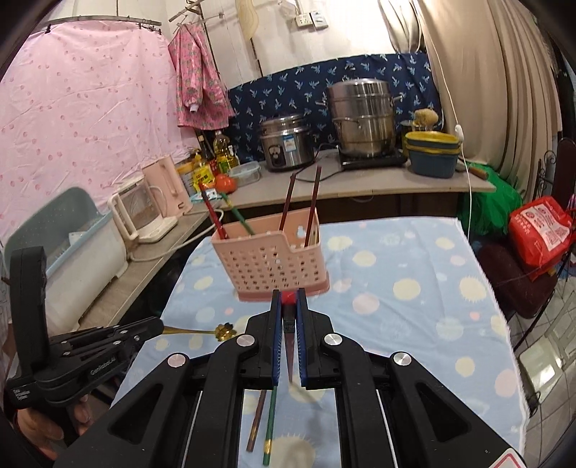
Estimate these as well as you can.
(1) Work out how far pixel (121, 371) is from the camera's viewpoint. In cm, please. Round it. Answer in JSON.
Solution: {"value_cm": 10}
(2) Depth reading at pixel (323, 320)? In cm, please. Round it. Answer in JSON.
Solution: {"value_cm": 9}
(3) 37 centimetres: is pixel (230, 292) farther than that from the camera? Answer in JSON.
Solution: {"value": true}
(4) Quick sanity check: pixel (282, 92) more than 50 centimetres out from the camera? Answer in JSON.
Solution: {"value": true}
